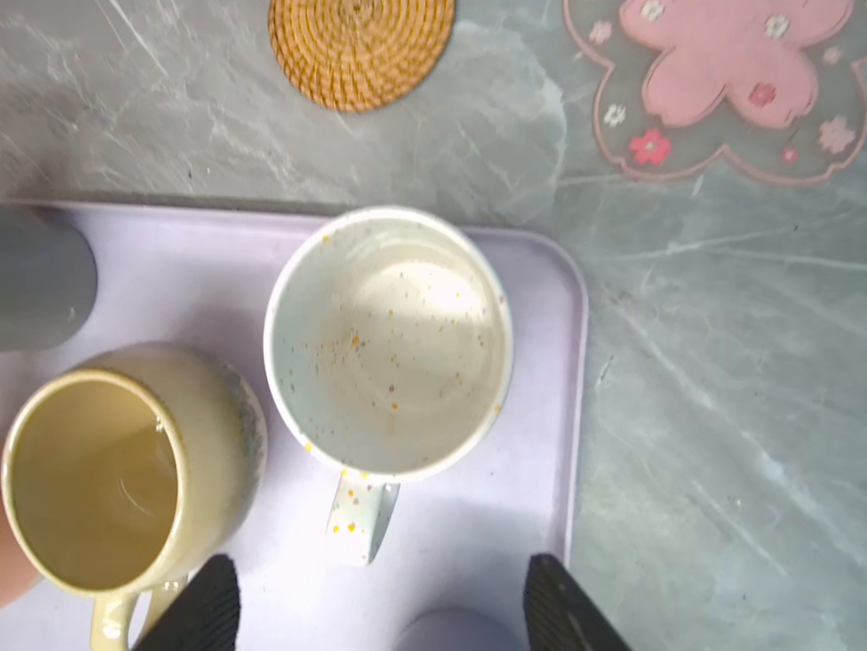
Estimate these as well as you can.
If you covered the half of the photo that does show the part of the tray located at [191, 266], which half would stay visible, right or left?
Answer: Right
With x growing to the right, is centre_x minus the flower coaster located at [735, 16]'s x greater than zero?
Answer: No
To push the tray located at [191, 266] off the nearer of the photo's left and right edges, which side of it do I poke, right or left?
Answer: Right
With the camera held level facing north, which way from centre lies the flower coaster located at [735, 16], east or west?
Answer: East
